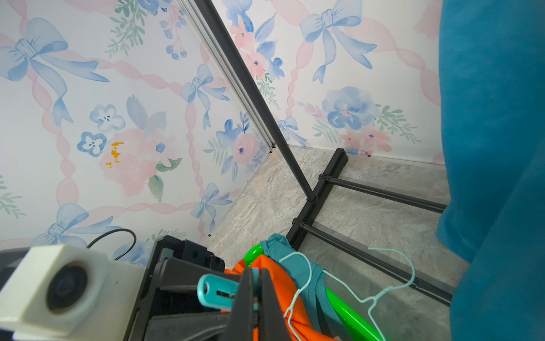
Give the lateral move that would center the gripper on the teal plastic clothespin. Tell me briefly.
About 0.9 in left, I think.
